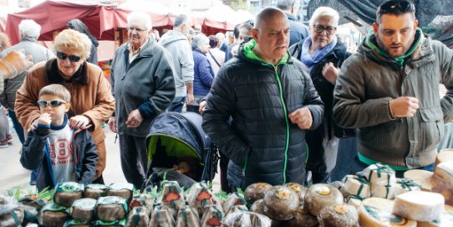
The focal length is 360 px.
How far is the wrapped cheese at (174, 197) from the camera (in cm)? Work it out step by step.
Edge pixels: (175, 181), (175, 209)
Actual span ≈ 12.0 cm
Apparent span = 209 − 181 = 28 px
Depth = focal length × actual span ÷ apparent span = 360 × 12.0 ÷ 28 = 154.3 cm
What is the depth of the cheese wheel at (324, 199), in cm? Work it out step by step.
Edge pixels: (304, 200), (343, 200)
Actual span ≈ 15.5 cm
Apparent span = 343 − 304 = 39 px
Depth = focal length × actual span ÷ apparent span = 360 × 15.5 ÷ 39 = 143.1 cm
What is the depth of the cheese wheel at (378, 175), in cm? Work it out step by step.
Edge pixels: (360, 174), (395, 176)
Actual span ≈ 14.9 cm
Apparent span = √((395 − 360)² + (176 − 174)²) = 35 px
Depth = focal length × actual span ÷ apparent span = 360 × 14.9 ÷ 35 = 153.3 cm
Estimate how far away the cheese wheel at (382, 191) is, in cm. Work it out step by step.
Edge pixels: (370, 190), (394, 192)
Actual span ≈ 10.1 cm
Apparent span = √((394 − 370)² + (192 − 190)²) = 24 px
Depth = focal length × actual span ÷ apparent span = 360 × 10.1 ÷ 24 = 151.5 cm
